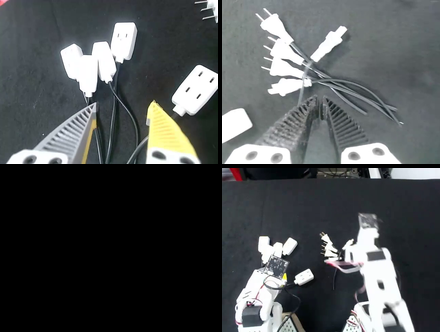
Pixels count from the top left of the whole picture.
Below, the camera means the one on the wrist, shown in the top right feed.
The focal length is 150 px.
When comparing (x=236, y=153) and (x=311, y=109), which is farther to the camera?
(x=311, y=109)

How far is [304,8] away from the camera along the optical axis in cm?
19.7

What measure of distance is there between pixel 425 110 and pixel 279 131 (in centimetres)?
17.3

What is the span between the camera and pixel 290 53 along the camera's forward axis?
0.636ft

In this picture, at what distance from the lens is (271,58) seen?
204 millimetres

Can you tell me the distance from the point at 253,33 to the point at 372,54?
0.158m

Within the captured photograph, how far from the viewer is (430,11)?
0.180 meters

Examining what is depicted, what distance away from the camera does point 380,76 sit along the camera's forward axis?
0.621ft

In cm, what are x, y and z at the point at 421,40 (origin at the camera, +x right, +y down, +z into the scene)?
(10.9, -4.7, 18.3)

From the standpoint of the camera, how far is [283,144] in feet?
0.262

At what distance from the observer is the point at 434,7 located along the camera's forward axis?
0.180 meters

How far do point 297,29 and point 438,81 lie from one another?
0.597 feet

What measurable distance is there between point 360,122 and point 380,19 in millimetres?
128

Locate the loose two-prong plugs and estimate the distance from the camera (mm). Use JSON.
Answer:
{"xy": [283, 66], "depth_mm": 194}

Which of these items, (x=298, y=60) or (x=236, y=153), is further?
(x=298, y=60)

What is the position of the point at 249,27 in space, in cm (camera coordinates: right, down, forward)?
(-10.5, -6.9, 20.5)

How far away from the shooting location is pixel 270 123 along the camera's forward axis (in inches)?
8.17
